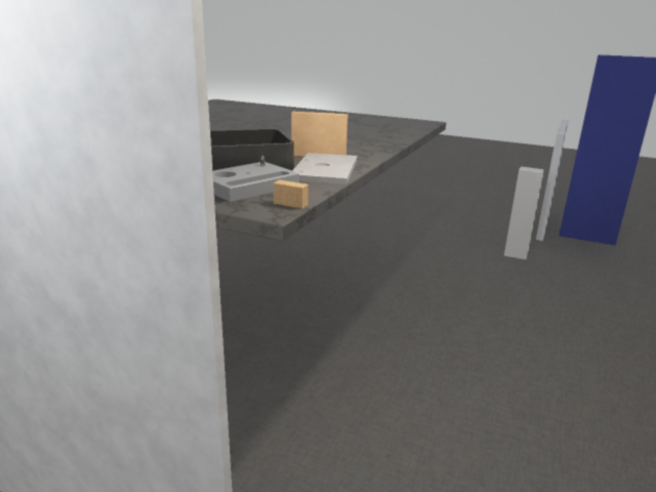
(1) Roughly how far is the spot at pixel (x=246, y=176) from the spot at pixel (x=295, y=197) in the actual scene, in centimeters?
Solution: 15.3
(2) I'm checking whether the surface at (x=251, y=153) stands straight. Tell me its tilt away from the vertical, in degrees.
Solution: 0
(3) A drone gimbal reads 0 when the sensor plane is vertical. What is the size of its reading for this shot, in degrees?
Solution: 23
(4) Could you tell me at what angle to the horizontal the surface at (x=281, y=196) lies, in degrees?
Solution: 90
